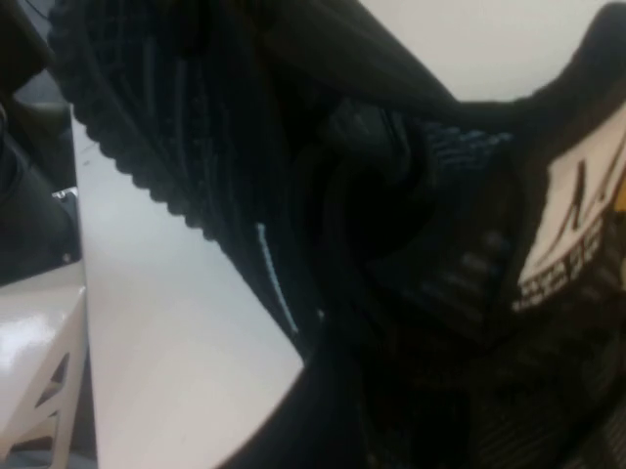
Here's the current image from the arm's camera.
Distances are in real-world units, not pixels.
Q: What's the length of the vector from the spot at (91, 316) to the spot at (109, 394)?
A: 7.2 cm
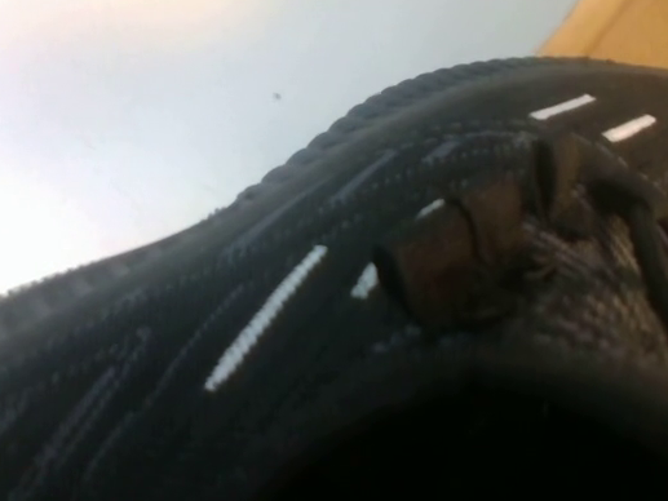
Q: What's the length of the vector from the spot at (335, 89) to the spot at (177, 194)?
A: 9.4 cm
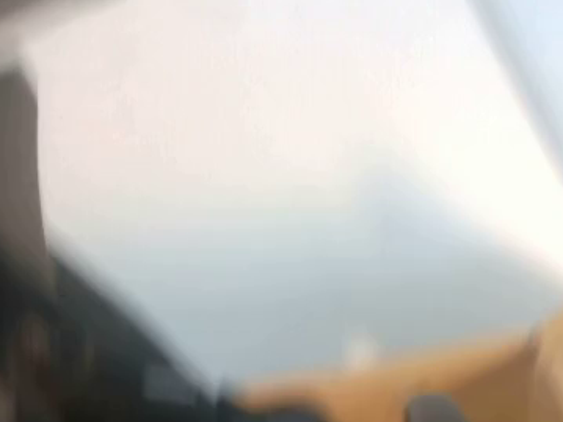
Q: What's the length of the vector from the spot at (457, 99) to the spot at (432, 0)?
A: 9.7 cm
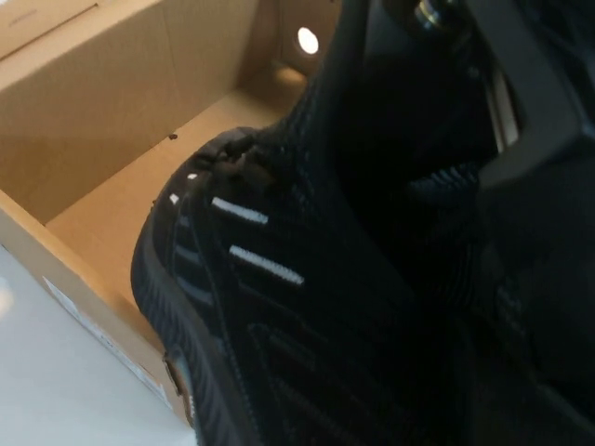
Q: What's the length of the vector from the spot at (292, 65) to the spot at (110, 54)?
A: 19.5 cm
